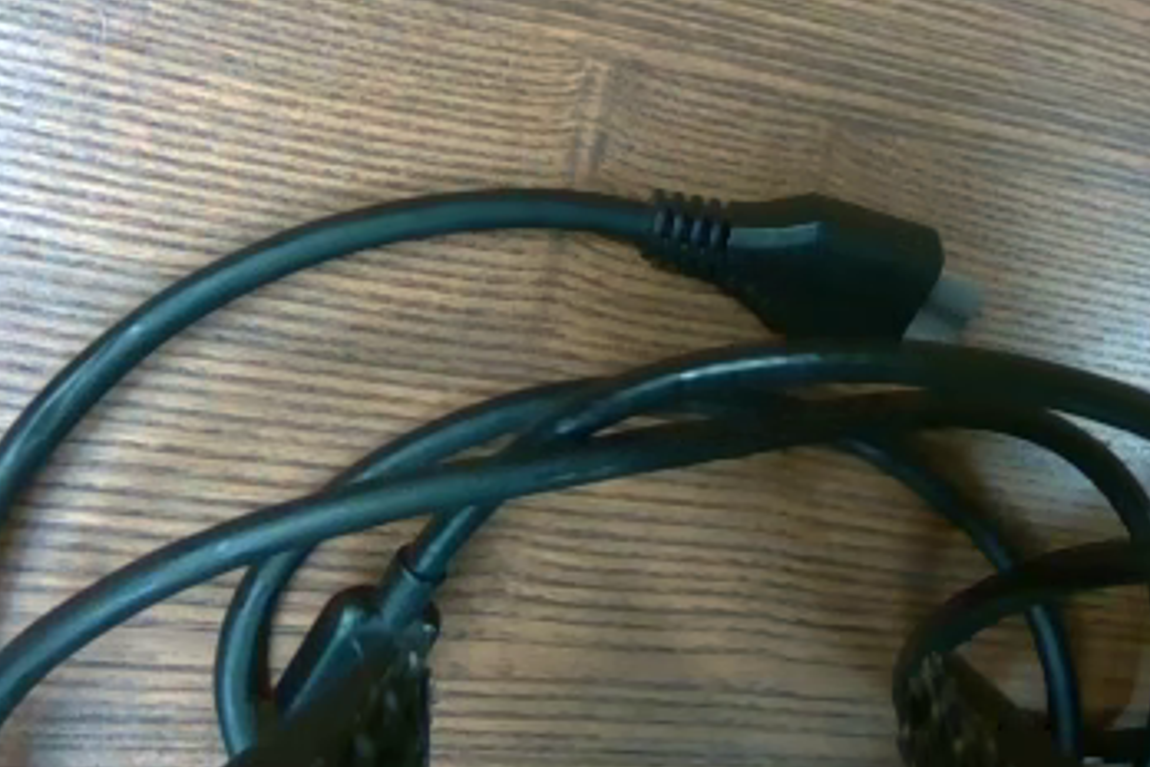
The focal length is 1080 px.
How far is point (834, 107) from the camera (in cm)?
16.8
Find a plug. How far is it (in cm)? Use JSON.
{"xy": [831, 266], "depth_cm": 15.6}
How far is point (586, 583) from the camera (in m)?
0.16
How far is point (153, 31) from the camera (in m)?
0.14
